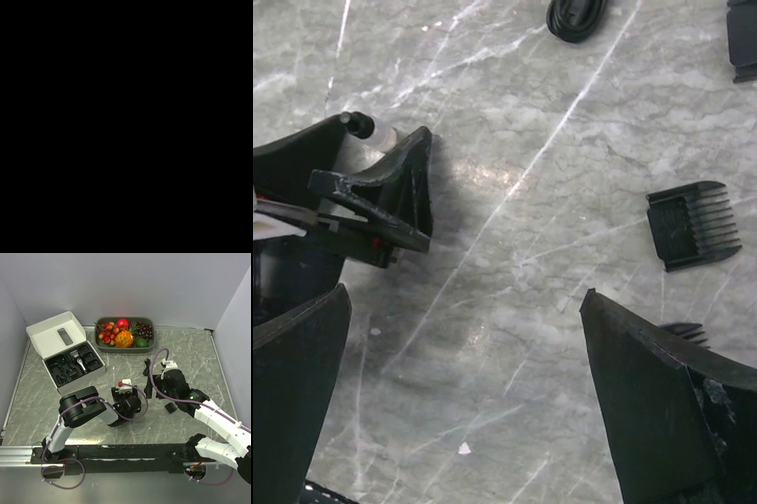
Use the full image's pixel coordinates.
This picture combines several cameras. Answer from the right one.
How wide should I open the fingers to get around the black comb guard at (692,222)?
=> 4.9cm
